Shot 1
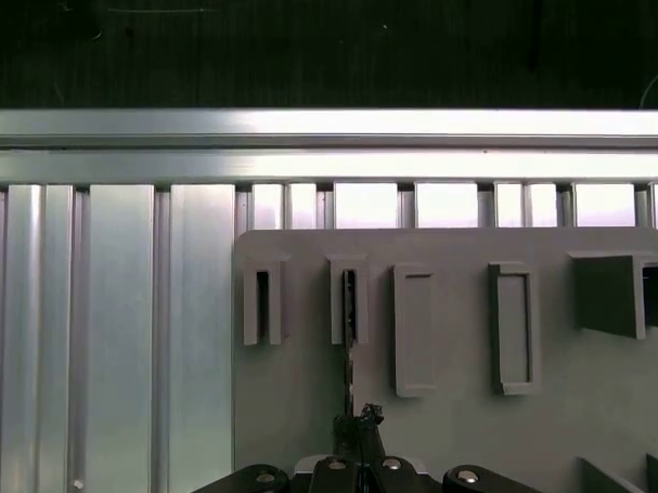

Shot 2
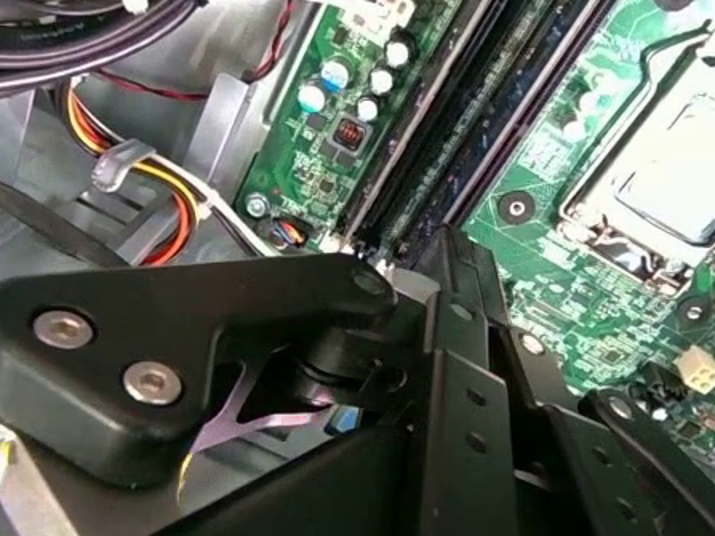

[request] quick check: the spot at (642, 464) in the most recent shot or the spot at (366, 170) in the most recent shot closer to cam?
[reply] The spot at (642, 464) in the most recent shot.
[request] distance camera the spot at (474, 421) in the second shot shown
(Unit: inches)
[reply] 3.4in.
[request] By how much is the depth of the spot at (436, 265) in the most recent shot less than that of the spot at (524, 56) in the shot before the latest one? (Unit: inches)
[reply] 35.8in.
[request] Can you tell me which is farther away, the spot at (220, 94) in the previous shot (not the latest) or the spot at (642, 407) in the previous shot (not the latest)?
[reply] The spot at (220, 94) in the previous shot (not the latest).
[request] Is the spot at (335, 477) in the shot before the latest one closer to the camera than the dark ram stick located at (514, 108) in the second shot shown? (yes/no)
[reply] Yes.
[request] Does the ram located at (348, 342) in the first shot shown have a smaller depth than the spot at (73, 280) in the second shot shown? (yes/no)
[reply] No.
